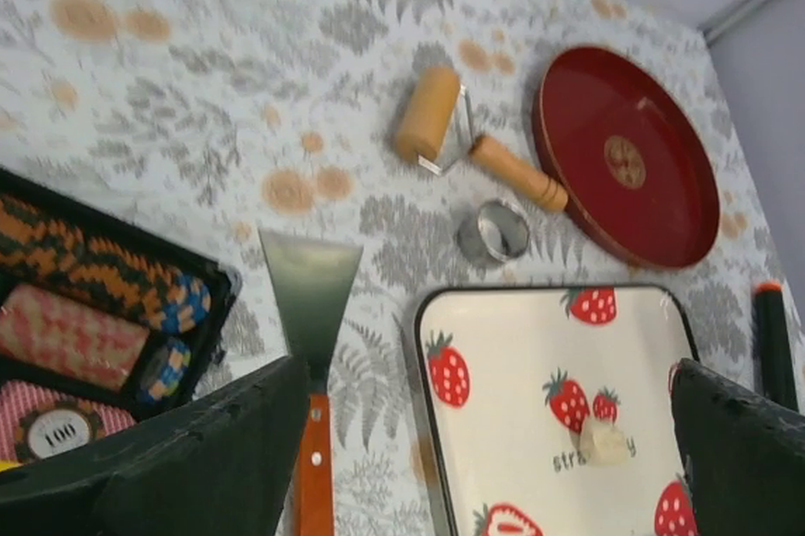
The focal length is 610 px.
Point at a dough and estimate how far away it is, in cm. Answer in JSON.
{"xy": [603, 451], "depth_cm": 53.7}
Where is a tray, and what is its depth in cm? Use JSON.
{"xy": [562, 522], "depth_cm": 51.5}
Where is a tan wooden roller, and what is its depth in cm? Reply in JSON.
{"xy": [492, 156], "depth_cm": 57.9}
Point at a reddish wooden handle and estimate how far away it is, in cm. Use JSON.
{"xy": [313, 462], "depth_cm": 40.1}
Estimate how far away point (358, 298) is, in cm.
47.9
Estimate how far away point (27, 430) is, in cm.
31.3
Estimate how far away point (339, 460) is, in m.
0.43
